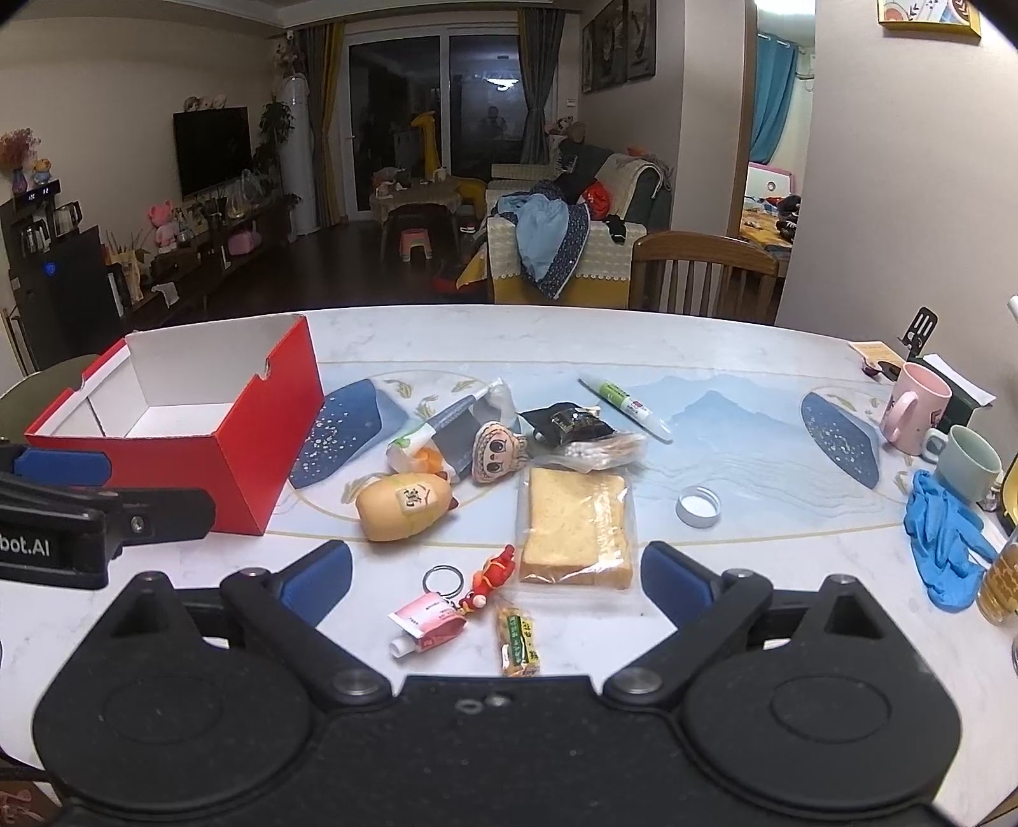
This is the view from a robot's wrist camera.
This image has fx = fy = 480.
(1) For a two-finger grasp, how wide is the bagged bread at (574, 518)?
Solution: 8.1 centimetres
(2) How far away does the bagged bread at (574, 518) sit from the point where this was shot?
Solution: 35.2 centimetres
